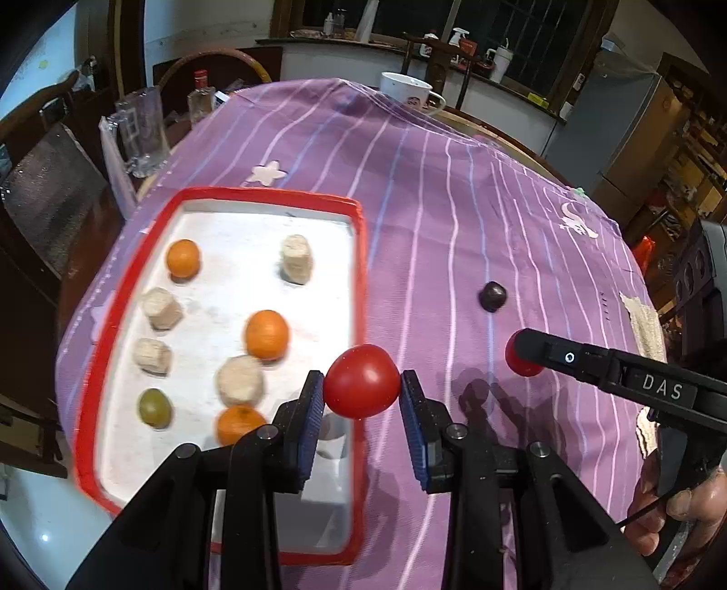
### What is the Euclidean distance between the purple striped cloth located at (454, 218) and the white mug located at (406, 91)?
approximately 30.0 centimeters

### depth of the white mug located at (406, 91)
approximately 40.2 centimeters

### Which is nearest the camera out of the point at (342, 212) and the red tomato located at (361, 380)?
the red tomato located at (361, 380)

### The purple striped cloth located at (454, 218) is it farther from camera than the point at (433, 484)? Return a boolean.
true

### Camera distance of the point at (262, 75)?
approximately 103.7 centimeters

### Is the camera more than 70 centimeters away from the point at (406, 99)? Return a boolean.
false

